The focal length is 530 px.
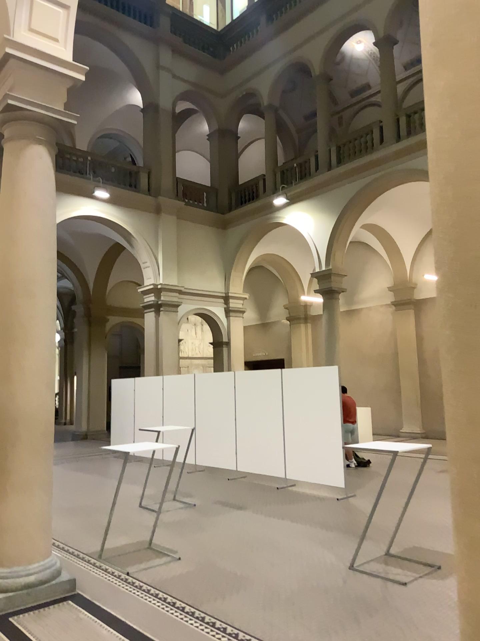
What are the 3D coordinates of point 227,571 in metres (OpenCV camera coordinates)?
(-0.10, 2.26, 4.68)

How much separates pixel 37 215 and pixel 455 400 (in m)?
4.28

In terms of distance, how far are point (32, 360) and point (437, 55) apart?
3971mm

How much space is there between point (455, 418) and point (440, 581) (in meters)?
3.69

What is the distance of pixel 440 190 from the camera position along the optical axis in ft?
5.17

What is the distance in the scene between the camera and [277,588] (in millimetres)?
4336

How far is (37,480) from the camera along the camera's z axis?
177 inches

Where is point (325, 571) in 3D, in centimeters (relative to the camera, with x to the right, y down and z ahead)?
(76, 227, 469)

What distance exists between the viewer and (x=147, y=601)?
4.10 m

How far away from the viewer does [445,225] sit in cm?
155

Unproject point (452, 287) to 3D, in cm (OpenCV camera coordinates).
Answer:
(60, -7, 148)

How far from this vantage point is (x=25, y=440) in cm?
445

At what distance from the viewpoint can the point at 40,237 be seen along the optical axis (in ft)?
15.8

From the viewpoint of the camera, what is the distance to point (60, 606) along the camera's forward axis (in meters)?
4.07

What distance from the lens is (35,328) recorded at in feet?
15.2
